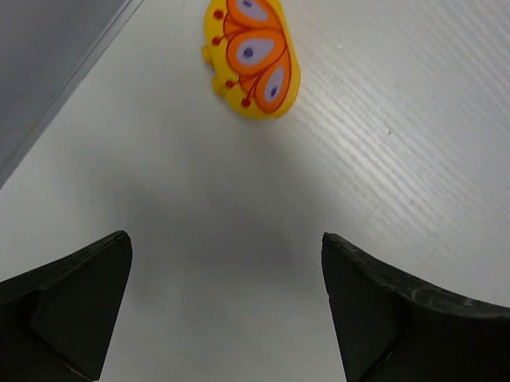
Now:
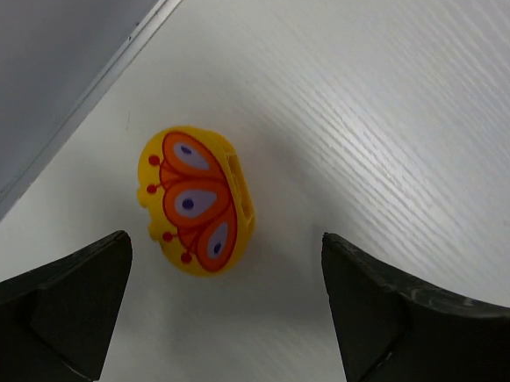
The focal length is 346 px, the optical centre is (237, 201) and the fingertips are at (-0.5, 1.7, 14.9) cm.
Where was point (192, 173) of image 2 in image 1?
[252, 24]
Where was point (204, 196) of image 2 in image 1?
[262, 44]
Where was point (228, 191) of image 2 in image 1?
[284, 38]
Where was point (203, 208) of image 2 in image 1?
[262, 55]
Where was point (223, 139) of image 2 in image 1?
out of view
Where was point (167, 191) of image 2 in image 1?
[230, 41]
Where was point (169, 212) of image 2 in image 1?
[232, 61]
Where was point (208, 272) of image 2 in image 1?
[265, 114]
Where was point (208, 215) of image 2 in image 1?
[266, 62]
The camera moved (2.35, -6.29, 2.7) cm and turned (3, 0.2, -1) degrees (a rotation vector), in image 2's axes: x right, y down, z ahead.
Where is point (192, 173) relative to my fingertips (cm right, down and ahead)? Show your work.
Match in image 1: (252, 24)
Lens distortion: small
Without the rotation = (252, 24) rotated by (-3, -0.2, 1) degrees = (253, 47)
Shift in y = 47 - 173 = -126 px
Pixels from centre = 47 - 201 = -154 px
Depth = (focal length × move down - pixels from centre × move ahead) / shift = (346 × (-6.29) - (-154) × 2.7) / (-126) = (-2176.34 - (-415.8)) / (-126) = -1760.54 / (-126) = 14.0 cm
Right of the camera = (x - centre x) × depth / focal length = (192 - 237) × 14.0 / 346 = -1.8 cm
Down from the camera = (y - centre y) × depth / focal length = (173 - 201) × 14.0 / 346 = -1.1 cm
Offset = (right, down, depth) - fingertips = (-1.8, -1.1, 14.0) - (-0.5, 1.7, 14.9) = (-1.3, -2.8, -0.9) cm
Would closing now pinch that exact spot? no
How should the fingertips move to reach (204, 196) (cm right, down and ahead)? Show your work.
Match in image 1: (262, 44)
Lens distortion: small
Without the rotation = (262, 44) rotated by (-3, -0.2, 1) degrees = (263, 66)
Shift in y = 66 - 196 = -130 px
Pixels from centre = 66 - 201 = -135 px
Depth = (focal length × move down - pixels from centre × move ahead) / shift = (346 × (-6.29) - (-135) × 2.7) / (-130) = (-2176.34 - (-364.5)) / (-130) = -1811.84 / (-130) = 13.9 cm
Right of the camera = (x - centre x) × depth / focal length = (204 - 237) × 13.9 / 346 = -1.3 cm
Down from the camera = (y - centre y) × depth / focal length = (196 - 201) × 13.9 / 346 = -0.2 cm
Offset = (right, down, depth) - fingertips = (-1.3, -0.2, 13.9) - (-0.5, 1.7, 14.9) = (-0.8, -1.9, -1.0) cm
Would closing now pinch that exact spot? no
